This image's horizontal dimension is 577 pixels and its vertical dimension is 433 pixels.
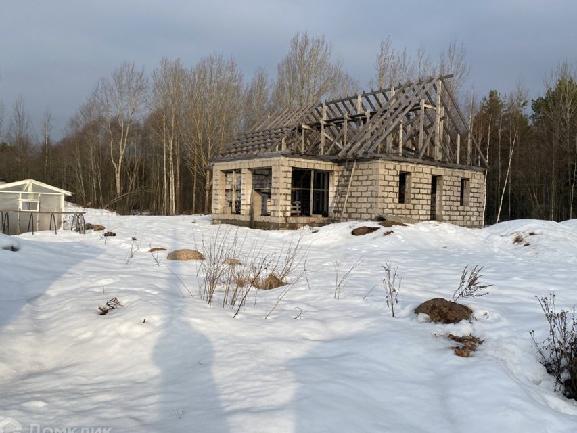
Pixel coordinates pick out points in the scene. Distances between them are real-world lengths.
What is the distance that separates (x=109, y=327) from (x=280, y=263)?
5064 millimetres

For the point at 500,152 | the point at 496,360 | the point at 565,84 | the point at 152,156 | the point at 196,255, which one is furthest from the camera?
the point at 152,156

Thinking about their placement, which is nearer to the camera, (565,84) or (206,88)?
(565,84)

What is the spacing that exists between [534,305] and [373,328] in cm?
265

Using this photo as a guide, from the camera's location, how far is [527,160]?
30599 millimetres

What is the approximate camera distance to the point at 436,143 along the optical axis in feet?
62.5

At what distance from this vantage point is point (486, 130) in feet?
112

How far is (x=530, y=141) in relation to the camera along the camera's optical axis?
103 ft

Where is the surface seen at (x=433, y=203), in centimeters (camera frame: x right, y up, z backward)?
(720, 62, -2058)

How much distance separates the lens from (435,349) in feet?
13.5

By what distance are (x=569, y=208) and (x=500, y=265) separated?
2595 centimetres

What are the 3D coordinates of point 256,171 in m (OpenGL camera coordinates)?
(-1.62, 2.29, -21.27)

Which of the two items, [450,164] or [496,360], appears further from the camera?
[450,164]

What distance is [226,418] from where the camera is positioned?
9.15 ft

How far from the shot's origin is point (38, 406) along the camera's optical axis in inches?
118

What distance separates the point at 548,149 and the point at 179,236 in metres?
27.0

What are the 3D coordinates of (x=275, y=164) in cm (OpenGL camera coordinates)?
(-56, 228, -1811)

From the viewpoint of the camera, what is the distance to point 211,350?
3990 mm

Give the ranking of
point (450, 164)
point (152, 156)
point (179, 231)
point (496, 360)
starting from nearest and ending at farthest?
point (496, 360)
point (179, 231)
point (450, 164)
point (152, 156)

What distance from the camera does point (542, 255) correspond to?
35.1 ft

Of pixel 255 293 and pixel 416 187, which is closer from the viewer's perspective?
pixel 255 293

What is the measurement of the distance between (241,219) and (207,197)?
12.9 m

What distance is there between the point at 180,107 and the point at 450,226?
2570 centimetres
